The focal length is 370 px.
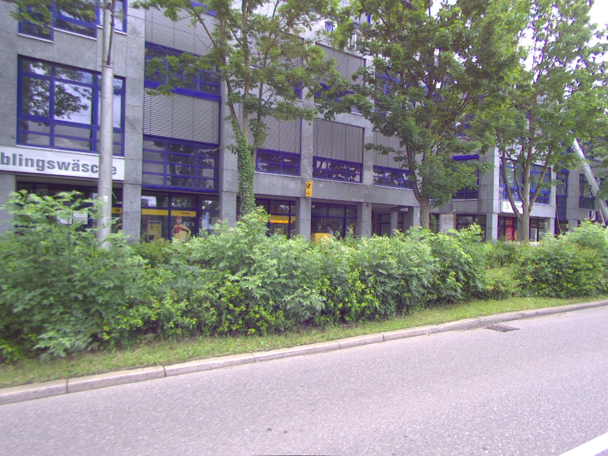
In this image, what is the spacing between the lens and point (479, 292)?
343 inches

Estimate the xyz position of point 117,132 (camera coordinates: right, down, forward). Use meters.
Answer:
(-6.76, -3.35, 13.50)

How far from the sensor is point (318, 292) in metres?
6.17

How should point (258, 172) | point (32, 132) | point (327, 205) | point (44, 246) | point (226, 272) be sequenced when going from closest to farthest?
1. point (44, 246)
2. point (226, 272)
3. point (32, 132)
4. point (258, 172)
5. point (327, 205)

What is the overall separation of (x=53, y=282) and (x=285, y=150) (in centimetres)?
1346

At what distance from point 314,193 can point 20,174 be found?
1148 cm

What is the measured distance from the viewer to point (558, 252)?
921 cm

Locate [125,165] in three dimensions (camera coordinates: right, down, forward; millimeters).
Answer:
(-6455, -2158, 13460)

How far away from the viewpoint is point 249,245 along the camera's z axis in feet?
20.2

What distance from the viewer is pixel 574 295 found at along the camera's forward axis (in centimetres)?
933

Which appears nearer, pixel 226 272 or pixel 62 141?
pixel 226 272

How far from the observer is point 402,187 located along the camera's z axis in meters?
20.9

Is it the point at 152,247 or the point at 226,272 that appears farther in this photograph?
the point at 152,247

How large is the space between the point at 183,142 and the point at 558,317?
44.4 feet

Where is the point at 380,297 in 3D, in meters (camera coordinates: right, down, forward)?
(1.40, 1.22, 6.86)

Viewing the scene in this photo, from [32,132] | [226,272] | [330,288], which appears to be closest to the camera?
[226,272]

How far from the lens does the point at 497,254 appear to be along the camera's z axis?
1747 centimetres

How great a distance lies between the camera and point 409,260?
22.7 ft

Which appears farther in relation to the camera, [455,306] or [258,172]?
[258,172]

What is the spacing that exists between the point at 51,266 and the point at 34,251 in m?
0.24

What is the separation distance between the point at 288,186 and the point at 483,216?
19133mm

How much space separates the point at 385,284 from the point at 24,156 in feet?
39.1

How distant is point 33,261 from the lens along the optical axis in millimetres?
4130
